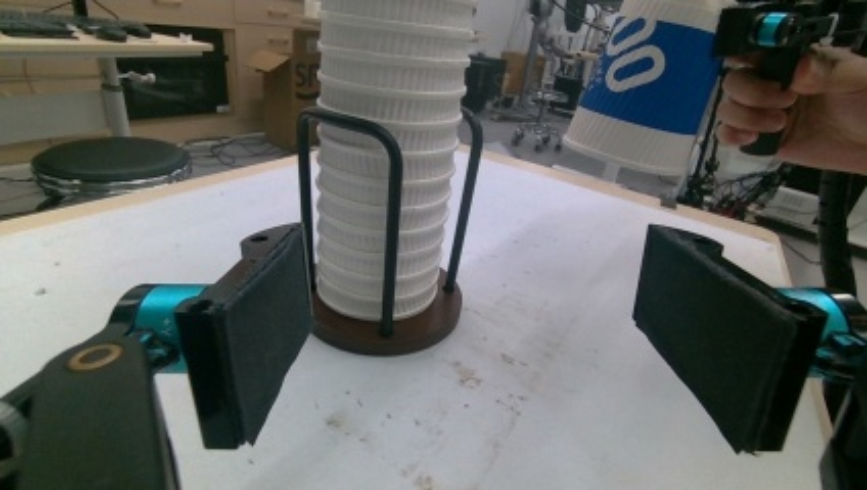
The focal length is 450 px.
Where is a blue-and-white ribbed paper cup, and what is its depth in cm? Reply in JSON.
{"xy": [639, 113], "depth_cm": 24.1}
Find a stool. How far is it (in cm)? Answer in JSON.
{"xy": [101, 168], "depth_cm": 98.5}
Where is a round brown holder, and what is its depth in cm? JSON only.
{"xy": [344, 331], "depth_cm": 25.3}
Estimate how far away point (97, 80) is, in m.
1.62
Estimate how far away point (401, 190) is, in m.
0.21
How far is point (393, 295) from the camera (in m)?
0.24
